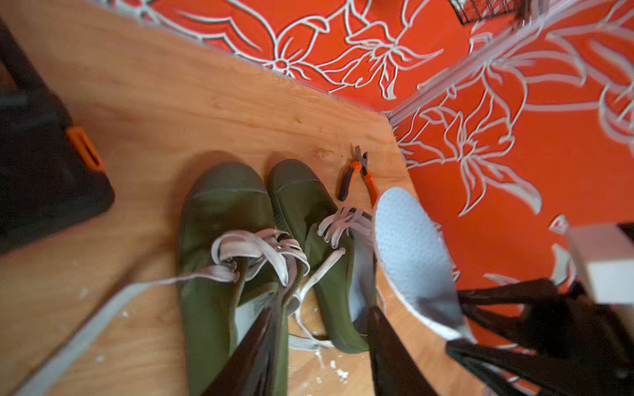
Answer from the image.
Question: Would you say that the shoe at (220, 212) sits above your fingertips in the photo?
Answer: yes

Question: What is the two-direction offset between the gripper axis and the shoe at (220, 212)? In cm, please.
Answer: left: 10.4 centimeters and down: 3.4 centimeters

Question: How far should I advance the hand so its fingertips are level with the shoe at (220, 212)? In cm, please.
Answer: 13.5 centimeters

